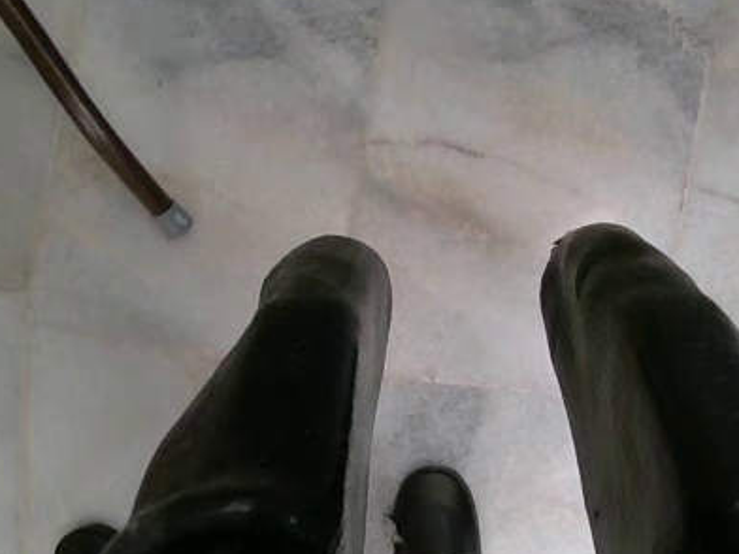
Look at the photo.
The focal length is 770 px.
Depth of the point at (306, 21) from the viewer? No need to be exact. Approximately 70 centimetres
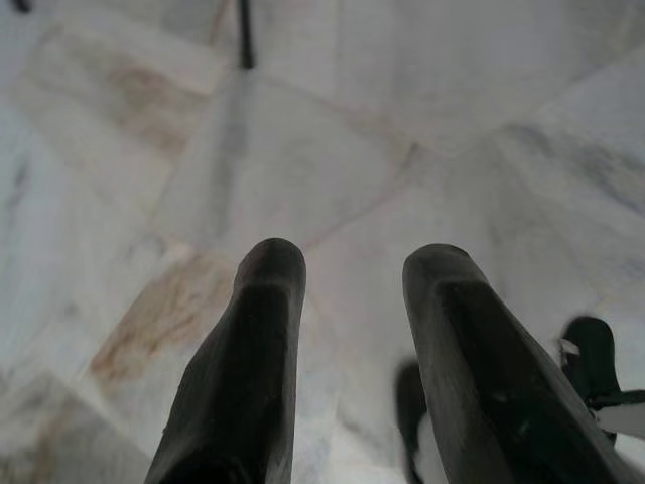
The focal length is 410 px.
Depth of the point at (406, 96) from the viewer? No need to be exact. Approximately 65 centimetres
